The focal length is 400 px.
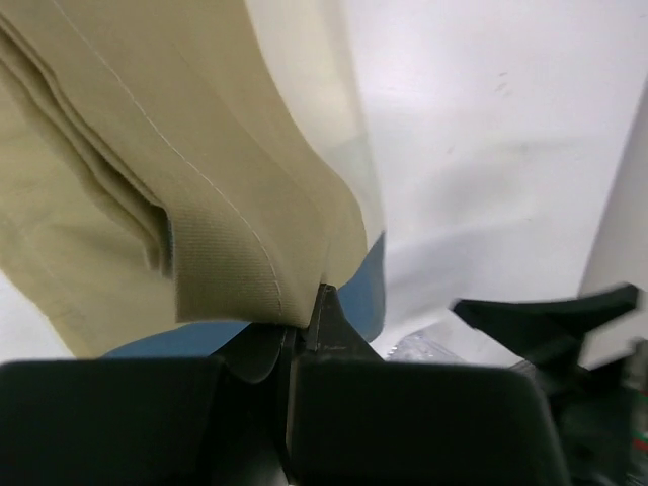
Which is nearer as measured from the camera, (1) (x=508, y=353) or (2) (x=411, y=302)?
(2) (x=411, y=302)

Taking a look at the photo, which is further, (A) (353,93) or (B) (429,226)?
(B) (429,226)

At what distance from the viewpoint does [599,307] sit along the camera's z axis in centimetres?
25.4

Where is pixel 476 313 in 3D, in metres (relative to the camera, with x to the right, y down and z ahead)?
(0.121, 0.053, 0.316)

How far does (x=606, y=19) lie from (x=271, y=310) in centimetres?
52.7

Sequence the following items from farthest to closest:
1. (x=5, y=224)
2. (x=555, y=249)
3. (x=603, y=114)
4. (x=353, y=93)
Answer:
(x=555, y=249)
(x=603, y=114)
(x=353, y=93)
(x=5, y=224)

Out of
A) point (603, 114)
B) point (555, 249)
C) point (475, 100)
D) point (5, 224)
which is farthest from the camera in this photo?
point (555, 249)

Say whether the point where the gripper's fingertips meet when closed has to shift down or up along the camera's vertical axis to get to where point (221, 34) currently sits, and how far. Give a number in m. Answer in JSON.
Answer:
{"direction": "up", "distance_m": 0.138}

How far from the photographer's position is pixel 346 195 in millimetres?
319

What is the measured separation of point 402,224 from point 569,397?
0.190 meters

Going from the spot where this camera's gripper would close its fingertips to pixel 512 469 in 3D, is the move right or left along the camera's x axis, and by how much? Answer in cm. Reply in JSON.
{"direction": "right", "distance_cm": 2.0}

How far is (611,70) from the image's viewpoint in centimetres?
47.2

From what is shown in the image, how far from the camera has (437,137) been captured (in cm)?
36.0

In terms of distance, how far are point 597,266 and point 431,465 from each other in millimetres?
770

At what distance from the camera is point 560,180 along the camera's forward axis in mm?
500

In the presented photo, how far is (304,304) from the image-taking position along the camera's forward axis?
4.69 inches

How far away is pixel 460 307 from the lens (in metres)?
0.322

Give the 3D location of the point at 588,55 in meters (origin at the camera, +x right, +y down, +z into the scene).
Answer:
(0.295, -0.213, 0.438)

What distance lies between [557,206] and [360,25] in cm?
38.1

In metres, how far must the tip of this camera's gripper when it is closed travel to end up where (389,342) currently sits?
0.308

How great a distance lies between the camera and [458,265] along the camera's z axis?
0.448 meters

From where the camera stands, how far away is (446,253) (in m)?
0.429

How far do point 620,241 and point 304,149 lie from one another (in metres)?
0.604

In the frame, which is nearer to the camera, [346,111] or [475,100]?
[346,111]

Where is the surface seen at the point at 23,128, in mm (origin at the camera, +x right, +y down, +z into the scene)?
(-153, -60, 200)

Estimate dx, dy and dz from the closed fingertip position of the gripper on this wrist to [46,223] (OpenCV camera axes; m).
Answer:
(-0.149, -0.030, 0.070)

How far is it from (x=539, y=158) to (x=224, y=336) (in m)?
0.399
